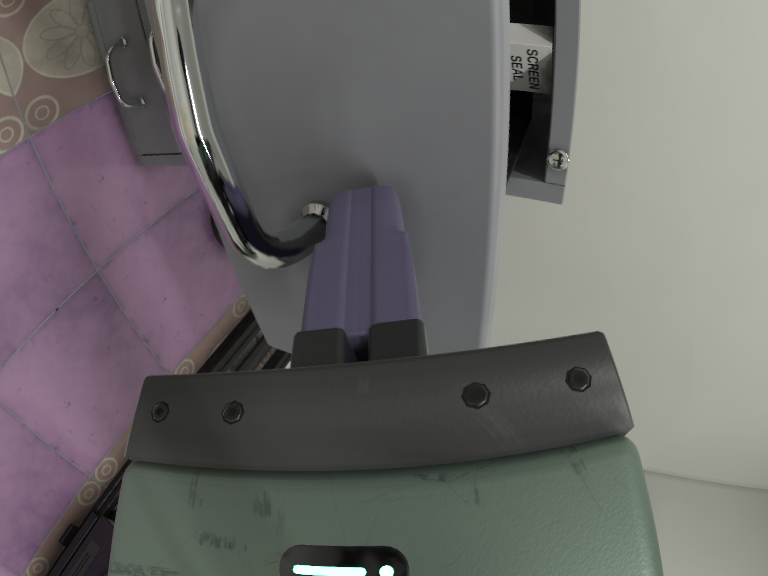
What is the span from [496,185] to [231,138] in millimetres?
99

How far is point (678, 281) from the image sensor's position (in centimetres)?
78.7

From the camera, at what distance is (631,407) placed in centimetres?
112.8

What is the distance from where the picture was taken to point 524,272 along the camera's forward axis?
0.993 meters

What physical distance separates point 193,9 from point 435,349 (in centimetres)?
14.9

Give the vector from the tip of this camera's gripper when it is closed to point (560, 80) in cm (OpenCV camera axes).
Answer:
(15.7, -16.2, 15.9)

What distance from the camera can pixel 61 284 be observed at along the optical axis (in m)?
0.537

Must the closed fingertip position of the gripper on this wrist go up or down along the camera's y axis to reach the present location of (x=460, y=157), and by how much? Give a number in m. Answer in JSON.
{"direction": "up", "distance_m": 0.018}

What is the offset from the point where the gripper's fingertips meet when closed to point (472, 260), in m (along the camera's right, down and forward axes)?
(0.032, 0.009, -0.002)

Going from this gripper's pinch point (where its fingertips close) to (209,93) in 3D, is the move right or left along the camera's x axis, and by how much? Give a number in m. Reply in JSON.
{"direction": "left", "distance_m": 0.037}

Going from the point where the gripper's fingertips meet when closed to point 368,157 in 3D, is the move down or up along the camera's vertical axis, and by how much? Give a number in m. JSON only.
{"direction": "up", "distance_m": 0.022}

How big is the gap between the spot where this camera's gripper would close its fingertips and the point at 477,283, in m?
0.039

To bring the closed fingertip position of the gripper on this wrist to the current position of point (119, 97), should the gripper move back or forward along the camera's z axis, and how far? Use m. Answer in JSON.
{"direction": "forward", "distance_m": 0.347}

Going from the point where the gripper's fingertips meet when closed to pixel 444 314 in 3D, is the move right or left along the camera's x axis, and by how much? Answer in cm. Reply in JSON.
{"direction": "right", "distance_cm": 2.7}

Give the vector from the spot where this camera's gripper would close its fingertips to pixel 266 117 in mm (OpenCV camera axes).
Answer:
(-37, -41, -6)

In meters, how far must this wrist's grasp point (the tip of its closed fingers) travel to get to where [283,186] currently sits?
0.042

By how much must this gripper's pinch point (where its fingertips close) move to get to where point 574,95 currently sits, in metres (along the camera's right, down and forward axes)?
(0.170, -0.150, 0.162)

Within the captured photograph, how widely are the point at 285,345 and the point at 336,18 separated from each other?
7.05 inches

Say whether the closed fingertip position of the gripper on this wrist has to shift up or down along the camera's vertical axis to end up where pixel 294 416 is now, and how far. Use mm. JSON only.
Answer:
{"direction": "down", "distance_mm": 40}

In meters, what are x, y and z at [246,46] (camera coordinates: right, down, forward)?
(-0.045, -0.078, 0.107)
